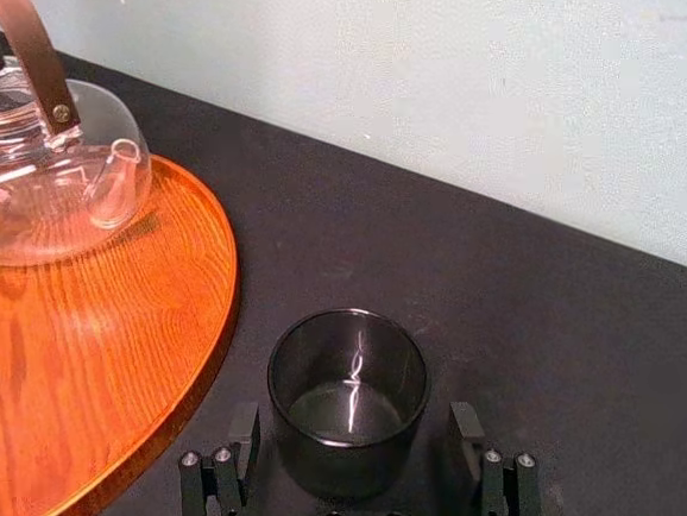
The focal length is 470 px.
[INFO] estimated depth of the tray at pixel <98, 339>: 10.1in
[INFO] the table at pixel <549, 328> camera depth: 10.8in
[INFO] distant one of the spot at pixel <23, 514>, the spot at pixel <522, 7>: the spot at pixel <522, 7>
[INFO] depth of the spot at pixel <638, 306>: 11.4in
[INFO] d_depth(the spot at pixel <452, 130>, the spot at pixel <142, 318>): 3.5in
[INFO] the spot at pixel <565, 169> vs the spot at pixel <101, 133> nearer: the spot at pixel <101, 133>
